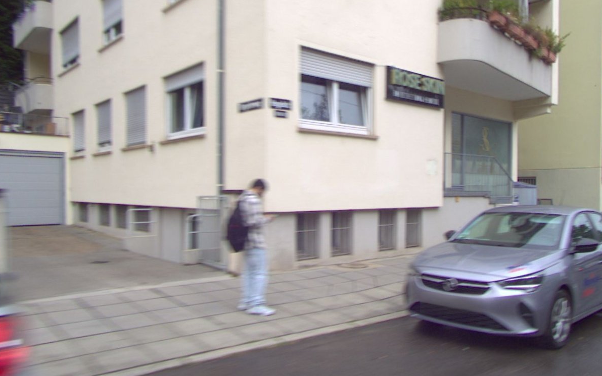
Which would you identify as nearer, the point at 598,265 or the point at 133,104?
the point at 598,265

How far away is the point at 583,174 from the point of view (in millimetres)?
19008

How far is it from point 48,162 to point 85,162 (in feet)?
6.56

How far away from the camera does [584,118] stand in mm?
19010

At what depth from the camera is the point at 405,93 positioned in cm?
1087

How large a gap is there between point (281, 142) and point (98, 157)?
8.46m

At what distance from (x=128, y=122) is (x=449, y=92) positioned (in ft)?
29.1

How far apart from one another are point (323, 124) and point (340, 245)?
92.8 inches

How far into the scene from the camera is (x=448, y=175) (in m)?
14.2

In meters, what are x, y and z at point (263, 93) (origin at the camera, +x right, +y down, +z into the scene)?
(-0.65, -1.57, 8.64)

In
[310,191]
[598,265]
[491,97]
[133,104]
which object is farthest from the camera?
[491,97]

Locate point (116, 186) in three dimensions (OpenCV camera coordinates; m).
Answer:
(-5.15, -0.05, 13.97)

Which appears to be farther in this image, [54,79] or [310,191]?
[54,79]

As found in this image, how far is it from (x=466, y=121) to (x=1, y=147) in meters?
14.5

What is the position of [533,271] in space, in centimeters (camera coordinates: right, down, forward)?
(232, 81, 499)

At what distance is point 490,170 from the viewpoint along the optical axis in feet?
52.1

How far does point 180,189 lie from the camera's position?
1102 cm

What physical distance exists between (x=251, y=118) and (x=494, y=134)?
1000cm

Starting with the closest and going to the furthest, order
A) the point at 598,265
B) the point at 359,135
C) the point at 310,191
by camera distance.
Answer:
the point at 598,265 → the point at 310,191 → the point at 359,135

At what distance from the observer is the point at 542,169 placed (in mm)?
20160

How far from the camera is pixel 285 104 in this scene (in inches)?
346

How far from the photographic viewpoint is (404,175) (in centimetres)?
1096

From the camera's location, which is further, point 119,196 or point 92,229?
point 92,229
